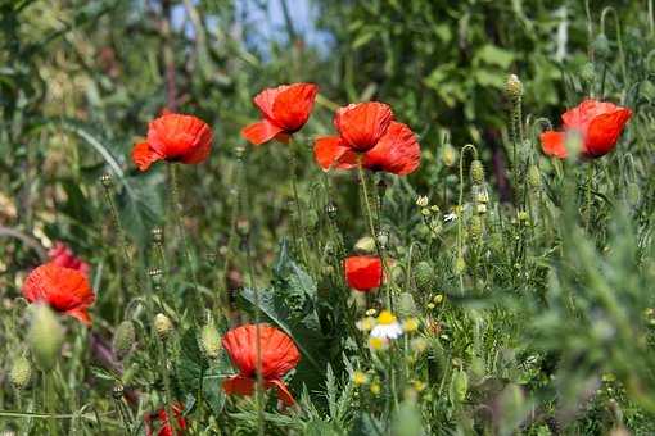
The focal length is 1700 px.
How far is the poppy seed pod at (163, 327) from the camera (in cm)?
134.3
